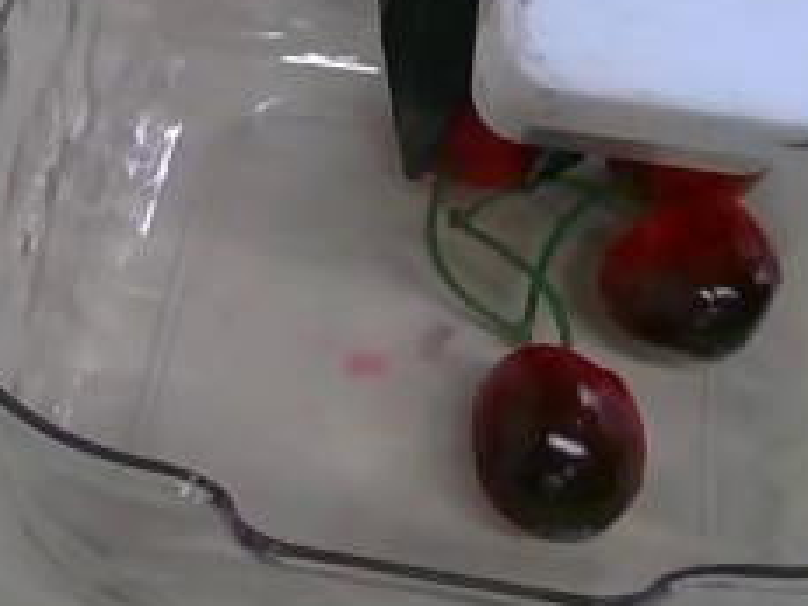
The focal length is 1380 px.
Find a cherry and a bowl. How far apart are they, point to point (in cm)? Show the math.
Cherry: pixel (557, 432), depth ~ 22.9 cm
Bowl: pixel (222, 362), depth ~ 25.7 cm
Gap across the image ~ 5.8 cm
Depth gap = 25.7 - 22.9 = 2.8 cm
Straight-line distance = sqrt(gap across the image**2 + depth gap**2) = sqrt(5.8**2 + 2.8**2) = 6.4 cm
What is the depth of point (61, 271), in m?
0.266
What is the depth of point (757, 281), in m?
0.247
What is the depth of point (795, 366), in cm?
26.1
